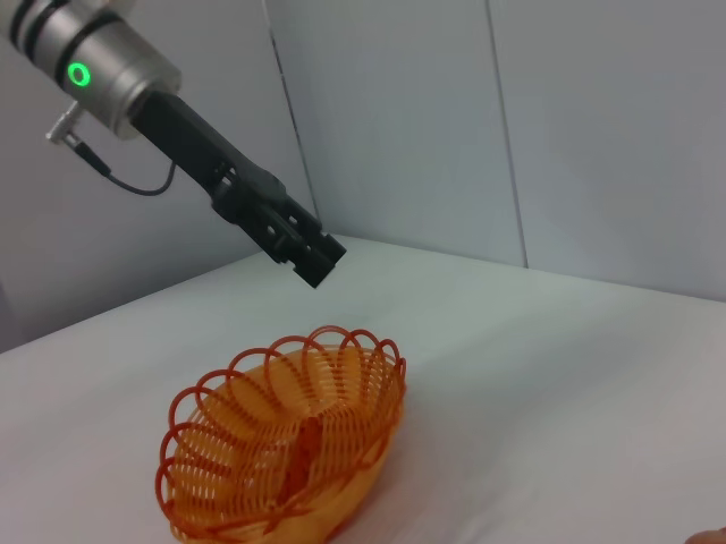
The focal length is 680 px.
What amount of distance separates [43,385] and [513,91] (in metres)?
0.542

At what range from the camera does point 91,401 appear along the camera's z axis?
0.638m

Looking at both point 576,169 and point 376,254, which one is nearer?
point 576,169

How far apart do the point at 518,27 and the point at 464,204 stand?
0.203 meters

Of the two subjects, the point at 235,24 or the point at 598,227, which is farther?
the point at 235,24

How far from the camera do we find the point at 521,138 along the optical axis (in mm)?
631

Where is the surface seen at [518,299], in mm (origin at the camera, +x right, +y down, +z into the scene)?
(134, 24, 621)

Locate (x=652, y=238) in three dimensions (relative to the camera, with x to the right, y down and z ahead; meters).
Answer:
(0.226, -0.028, 0.555)

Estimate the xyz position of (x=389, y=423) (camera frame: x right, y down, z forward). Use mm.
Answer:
(11, 88, 404)

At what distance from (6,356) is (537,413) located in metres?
0.658

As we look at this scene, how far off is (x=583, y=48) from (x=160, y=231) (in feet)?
1.998

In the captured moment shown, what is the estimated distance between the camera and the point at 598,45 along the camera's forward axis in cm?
53.0

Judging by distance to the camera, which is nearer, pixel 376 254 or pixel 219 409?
pixel 219 409

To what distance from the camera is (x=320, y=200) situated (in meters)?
1.011

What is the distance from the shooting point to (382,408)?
442mm

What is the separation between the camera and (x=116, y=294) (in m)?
0.916

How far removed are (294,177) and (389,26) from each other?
1.116 feet

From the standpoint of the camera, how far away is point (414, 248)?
0.849 m

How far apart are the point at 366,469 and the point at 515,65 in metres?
0.391

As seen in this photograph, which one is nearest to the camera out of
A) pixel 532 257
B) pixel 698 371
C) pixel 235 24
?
pixel 698 371

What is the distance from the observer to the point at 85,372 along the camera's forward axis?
2.339 feet

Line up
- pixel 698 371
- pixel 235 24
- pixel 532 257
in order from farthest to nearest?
pixel 235 24
pixel 532 257
pixel 698 371

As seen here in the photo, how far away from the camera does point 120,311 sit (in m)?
0.889
